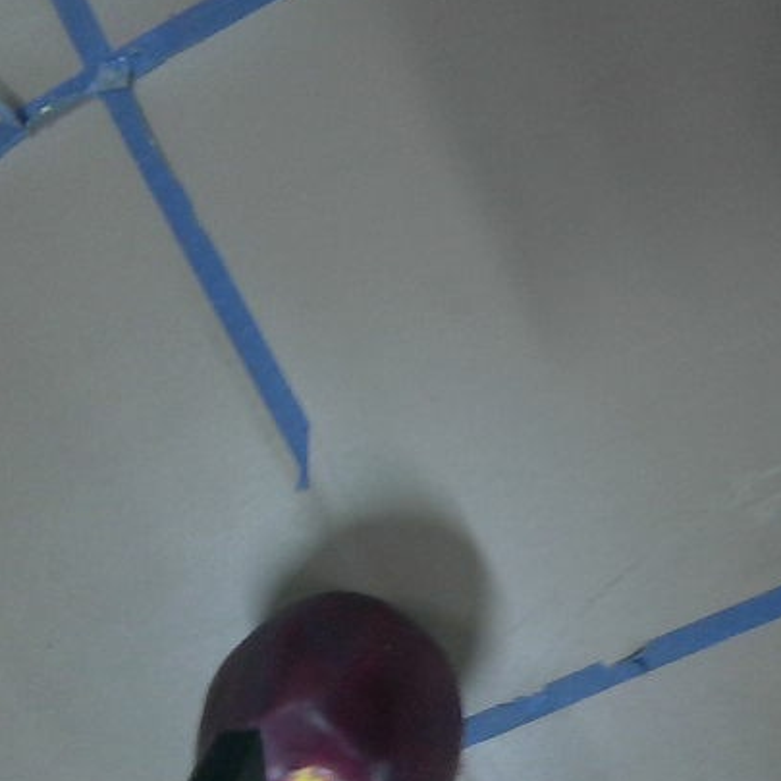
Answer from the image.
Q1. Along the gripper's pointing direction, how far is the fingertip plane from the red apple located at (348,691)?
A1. 0.071 meters

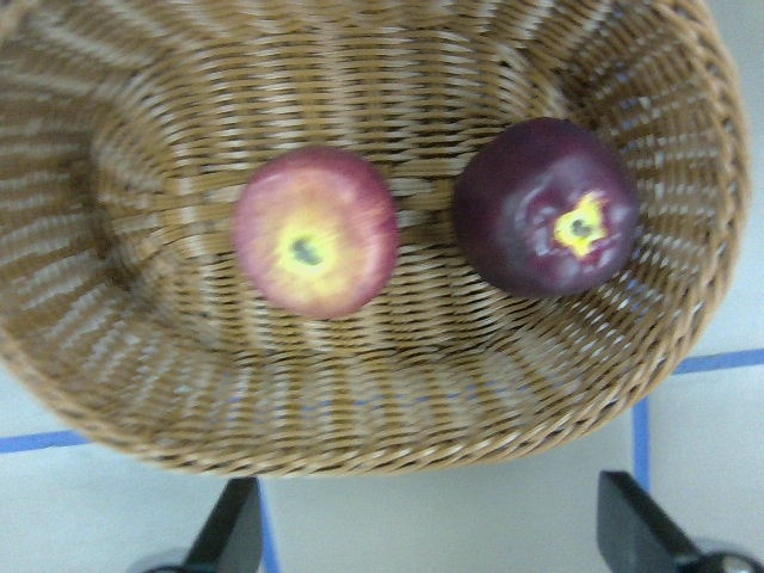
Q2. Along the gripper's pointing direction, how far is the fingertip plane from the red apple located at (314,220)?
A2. 0.070 meters

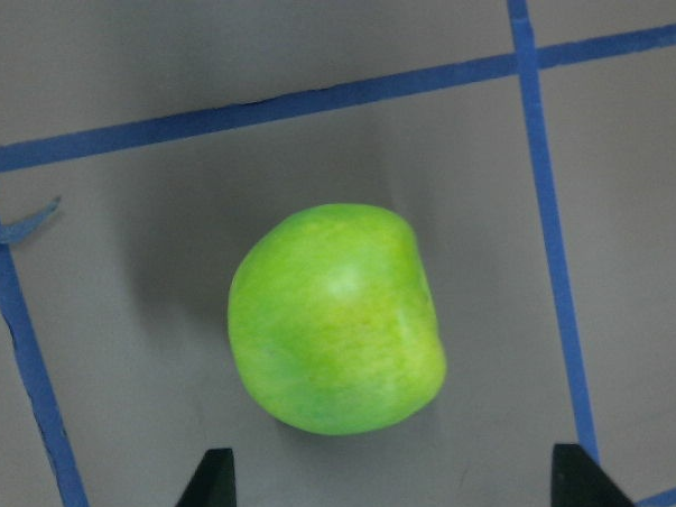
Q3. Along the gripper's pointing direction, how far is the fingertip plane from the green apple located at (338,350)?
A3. 0.024 meters

